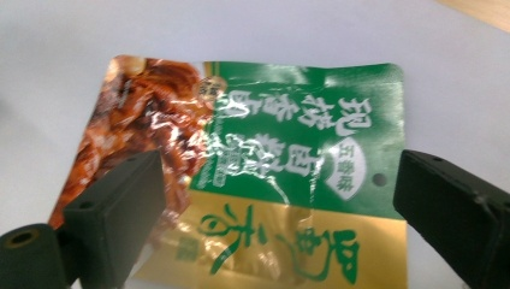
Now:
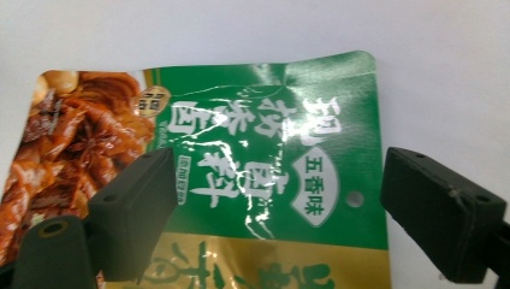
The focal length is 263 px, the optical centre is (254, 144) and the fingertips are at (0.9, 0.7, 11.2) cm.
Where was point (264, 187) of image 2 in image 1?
[304, 165]
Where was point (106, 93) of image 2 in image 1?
[170, 78]
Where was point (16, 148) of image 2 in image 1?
[89, 117]
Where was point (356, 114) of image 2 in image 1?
[385, 114]
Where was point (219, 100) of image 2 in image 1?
[269, 92]
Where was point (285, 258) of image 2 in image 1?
[318, 223]
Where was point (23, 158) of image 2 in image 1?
[94, 126]
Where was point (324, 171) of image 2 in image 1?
[354, 157]
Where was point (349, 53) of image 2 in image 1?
[382, 65]
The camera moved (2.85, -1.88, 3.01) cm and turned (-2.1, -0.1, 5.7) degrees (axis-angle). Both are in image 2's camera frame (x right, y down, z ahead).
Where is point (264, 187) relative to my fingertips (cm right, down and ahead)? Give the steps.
Same point in image 1: (304, 165)
Lens distortion: small
Without the rotation = (304, 165) rotated by (2.1, 0.1, -5.7) degrees = (306, 150)
Parallax in x = 306 − 264 = 42 px
Pixels from centre = 306 − 254 = 52 px
Depth = (focal length × move right − pixels from centre × move ahead) / parallax = (263 × 2.85 − 52 × 3.01) / 42 = (749.55 − 156.52) / 42 = 593.03 / 42 = 14.1 cm
Right of the camera = (x − centre x) × depth / focal length = (264 − 254) × 14.1 / 263 = 0.5 cm
Down from the camera = (y − centre y) × depth / focal length = (187 − 144) × 14.1 / 263 = 2.3 cm
From the fingertips = (right, down, depth) − fingertips = (0.5, 2.3, 14.1) − (0.9, 0.7, 11.2) = (-0.4, 1.6, 2.9) cm
Between the fingers? no
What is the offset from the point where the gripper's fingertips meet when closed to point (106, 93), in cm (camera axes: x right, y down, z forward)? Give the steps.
Same point in image 1: (170, 78)
Lens distortion: small
Without the rotation = (170, 78) rotated by (2.1, 0.1, -5.7) degrees = (163, 76)
Parallax in x = 163 − 106 = 57 px
Pixels from centre = 163 − 254 = -91 px
Depth = (focal length × move right − pixels from centre × move ahead) / parallax = (263 × 2.85 − (-91) × 3.01) / 57 = (749.55 − (-273.91)) / 57 = 1023.46 / 57 = 18.0 cm
Right of the camera = (x − centre x) × depth / focal length = (106 − 254) × 18.0 / 263 = -10.1 cm
Down from the camera = (y − centre y) × depth / focal length = (93 − 144) × 18.0 / 263 = -3.5 cm
From the fingertips = (right, down, depth) − fingertips = (-10.1, -3.5, 18.0) − (0.9, 0.7, 11.2) = (-11.0, -4.2, 6.8) cm
Between the fingers? no
